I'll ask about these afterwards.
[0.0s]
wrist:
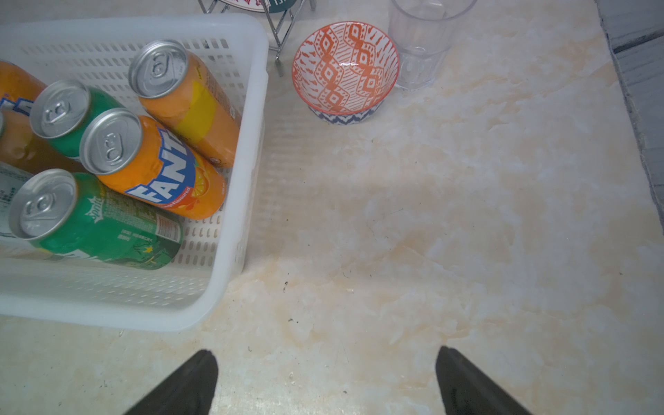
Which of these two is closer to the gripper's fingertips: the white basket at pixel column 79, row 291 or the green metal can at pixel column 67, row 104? the white basket
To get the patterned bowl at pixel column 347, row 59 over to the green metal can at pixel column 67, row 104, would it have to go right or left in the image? left
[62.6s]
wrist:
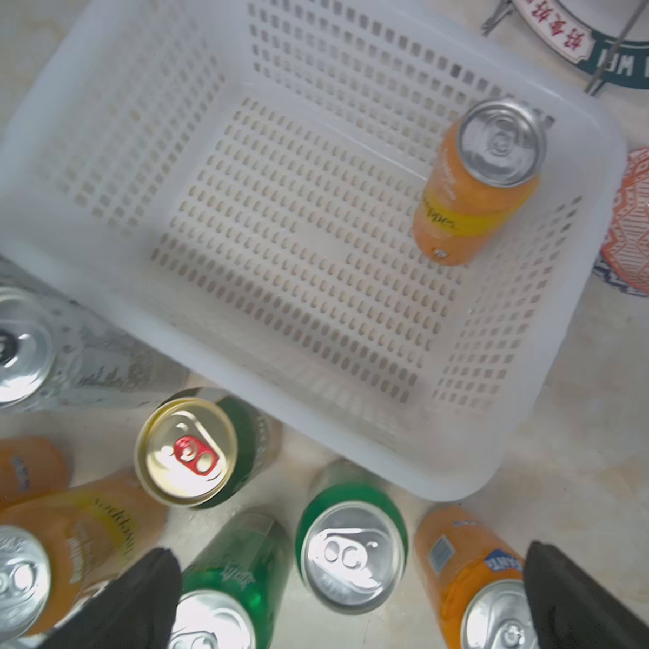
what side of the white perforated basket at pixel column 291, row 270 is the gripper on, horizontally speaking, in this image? right
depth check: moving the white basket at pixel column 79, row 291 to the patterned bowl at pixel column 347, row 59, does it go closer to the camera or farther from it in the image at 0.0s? farther
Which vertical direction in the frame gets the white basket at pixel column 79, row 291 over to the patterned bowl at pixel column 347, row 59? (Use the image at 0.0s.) up
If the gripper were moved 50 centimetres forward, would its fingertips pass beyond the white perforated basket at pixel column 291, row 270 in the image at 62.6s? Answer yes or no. yes
